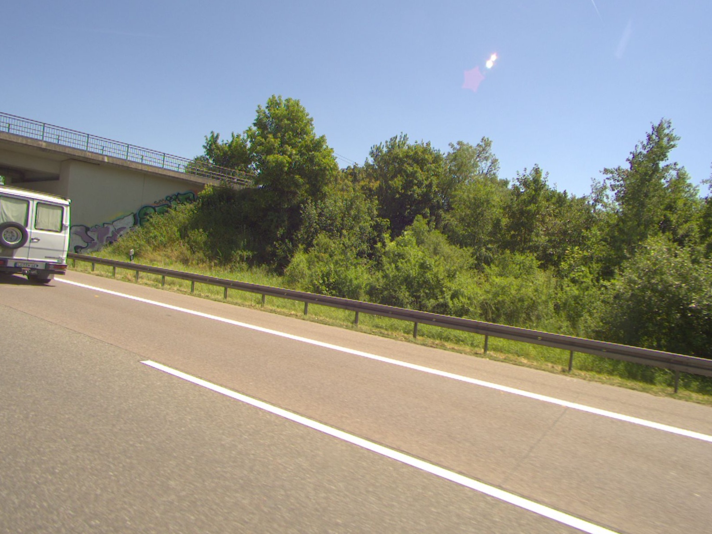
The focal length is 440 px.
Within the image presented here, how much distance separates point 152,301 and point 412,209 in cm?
2478

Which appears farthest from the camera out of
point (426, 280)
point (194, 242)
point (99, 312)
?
point (194, 242)

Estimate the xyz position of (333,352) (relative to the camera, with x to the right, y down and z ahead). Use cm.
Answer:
(-42, 161, 856)

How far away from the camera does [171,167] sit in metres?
36.0

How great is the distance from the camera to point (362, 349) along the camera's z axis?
9.34m

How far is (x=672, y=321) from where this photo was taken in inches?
427

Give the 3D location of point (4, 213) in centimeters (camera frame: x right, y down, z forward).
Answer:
(-905, -133, 1164)

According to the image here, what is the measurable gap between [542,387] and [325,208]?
2338 cm

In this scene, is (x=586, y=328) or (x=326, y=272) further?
(x=326, y=272)

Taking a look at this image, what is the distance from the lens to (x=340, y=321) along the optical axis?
50.7 ft

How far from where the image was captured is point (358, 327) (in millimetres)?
13524

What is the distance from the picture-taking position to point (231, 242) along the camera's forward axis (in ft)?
96.6

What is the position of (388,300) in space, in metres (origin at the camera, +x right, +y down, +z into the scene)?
(1.24, 1.23, 16.80)

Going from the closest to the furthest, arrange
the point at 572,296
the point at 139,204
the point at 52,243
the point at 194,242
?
1. the point at 52,243
2. the point at 572,296
3. the point at 194,242
4. the point at 139,204

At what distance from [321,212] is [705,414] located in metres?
28.9

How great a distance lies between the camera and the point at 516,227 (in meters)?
27.7

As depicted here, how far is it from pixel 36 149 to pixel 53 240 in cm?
2218

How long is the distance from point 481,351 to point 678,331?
505 centimetres

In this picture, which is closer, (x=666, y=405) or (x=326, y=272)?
(x=666, y=405)

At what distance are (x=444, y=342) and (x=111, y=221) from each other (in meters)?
28.6

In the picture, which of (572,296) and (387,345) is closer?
(387,345)

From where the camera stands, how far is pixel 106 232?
3176 centimetres

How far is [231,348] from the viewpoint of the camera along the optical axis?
766 centimetres
